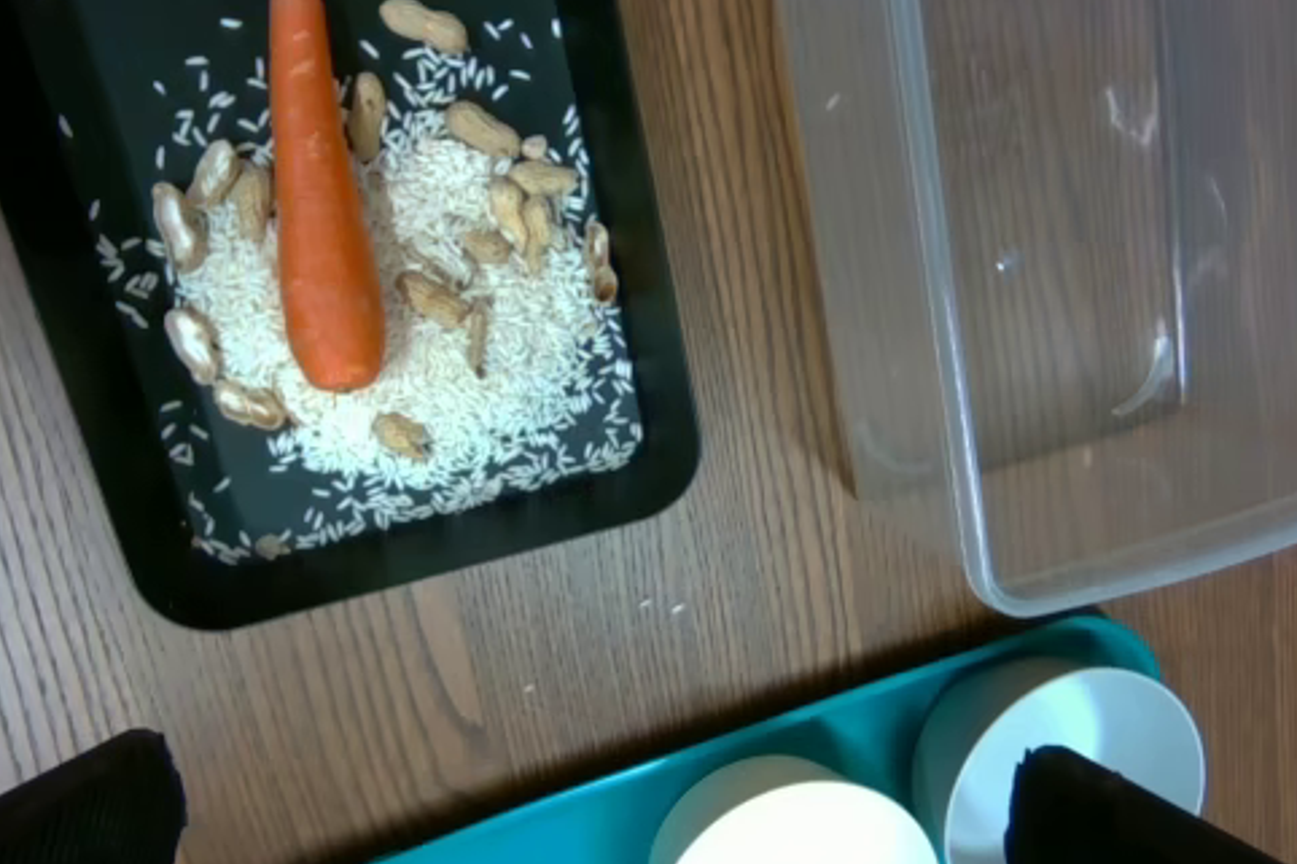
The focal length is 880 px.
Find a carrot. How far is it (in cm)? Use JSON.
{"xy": [329, 278], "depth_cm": 26.9}
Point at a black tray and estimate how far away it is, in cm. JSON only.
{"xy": [22, 49], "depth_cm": 26.4}
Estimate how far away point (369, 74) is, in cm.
28.4
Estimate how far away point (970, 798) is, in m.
0.389
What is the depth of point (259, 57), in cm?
28.0
